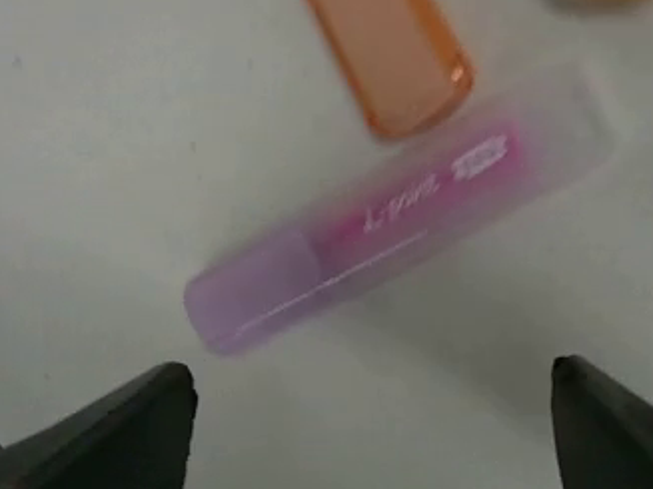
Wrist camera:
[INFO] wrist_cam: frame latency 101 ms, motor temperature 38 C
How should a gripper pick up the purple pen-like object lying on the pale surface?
Grip gently across its narrow middle
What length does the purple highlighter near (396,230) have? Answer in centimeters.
11.6 centimetres
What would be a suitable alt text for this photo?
A translucent purple marker lies on a pale surface beside an orange object, with two dark gripper fingers below.
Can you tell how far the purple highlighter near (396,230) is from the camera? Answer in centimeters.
18.4 centimetres
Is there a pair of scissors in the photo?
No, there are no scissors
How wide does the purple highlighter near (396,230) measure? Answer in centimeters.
2.4 centimetres
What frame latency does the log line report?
101 ms
